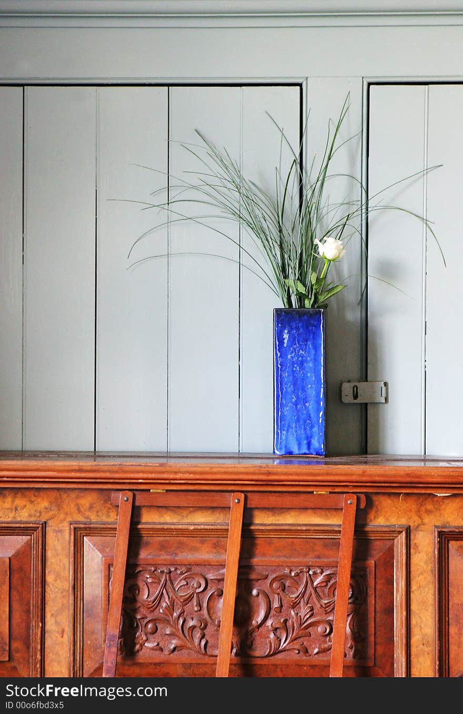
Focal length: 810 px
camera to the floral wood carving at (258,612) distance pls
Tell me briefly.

Measured from the camera, the floral wood carving at (258,612) is 156.4 centimeters away.

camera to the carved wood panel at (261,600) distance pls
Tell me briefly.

Measured from the camera, the carved wood panel at (261,600) is 156.5 centimeters away.

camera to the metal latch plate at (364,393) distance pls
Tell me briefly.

Measured from the camera, the metal latch plate at (364,393) is 174.9 centimeters away.

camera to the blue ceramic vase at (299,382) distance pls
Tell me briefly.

Measured from the camera, the blue ceramic vase at (299,382) is 165.3 centimeters away.

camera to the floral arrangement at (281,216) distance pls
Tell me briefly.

Measured from the camera, the floral arrangement at (281,216) is 175.6 centimeters away.

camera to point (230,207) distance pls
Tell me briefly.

Measured from the camera, point (230,207) is 177.5 centimeters away.

